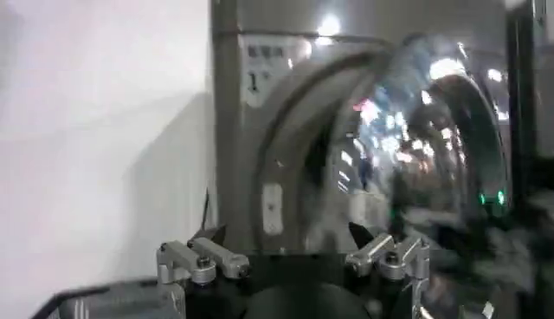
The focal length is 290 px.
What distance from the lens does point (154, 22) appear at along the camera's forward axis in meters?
1.194

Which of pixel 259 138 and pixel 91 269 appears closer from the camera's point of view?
pixel 259 138

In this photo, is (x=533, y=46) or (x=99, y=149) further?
(x=99, y=149)

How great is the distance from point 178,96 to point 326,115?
0.862 meters

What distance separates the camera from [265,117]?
493mm

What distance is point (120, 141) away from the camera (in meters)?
1.133

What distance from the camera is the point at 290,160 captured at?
518mm

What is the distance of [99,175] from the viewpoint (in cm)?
110.3

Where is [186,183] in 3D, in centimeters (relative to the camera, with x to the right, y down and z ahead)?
(-37.0, 9.8, 119.2)

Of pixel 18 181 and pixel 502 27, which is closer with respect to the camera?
pixel 502 27

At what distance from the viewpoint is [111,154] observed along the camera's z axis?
1121 millimetres

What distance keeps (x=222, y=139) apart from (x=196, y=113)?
786 millimetres

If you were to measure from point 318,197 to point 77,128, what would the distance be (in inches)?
40.53

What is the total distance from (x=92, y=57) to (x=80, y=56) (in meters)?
0.042

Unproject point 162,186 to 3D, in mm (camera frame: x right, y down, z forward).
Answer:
(-461, 110, 1164)

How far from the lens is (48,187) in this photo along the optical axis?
1054 mm

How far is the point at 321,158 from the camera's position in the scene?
0.536 meters
